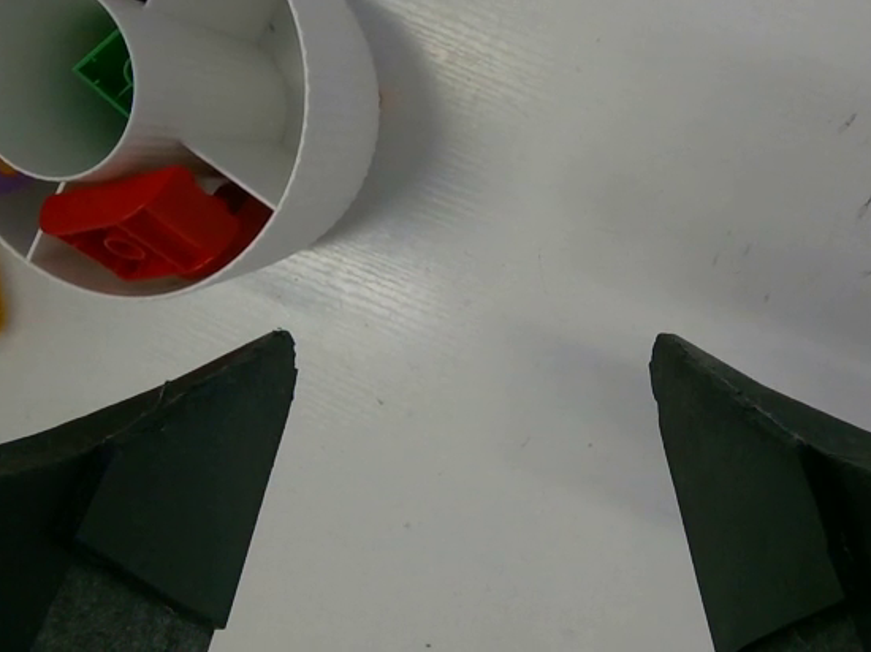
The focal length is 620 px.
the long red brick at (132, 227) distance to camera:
19 cm
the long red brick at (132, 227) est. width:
5 cm
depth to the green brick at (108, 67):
22 cm
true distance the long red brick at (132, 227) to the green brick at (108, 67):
7 cm
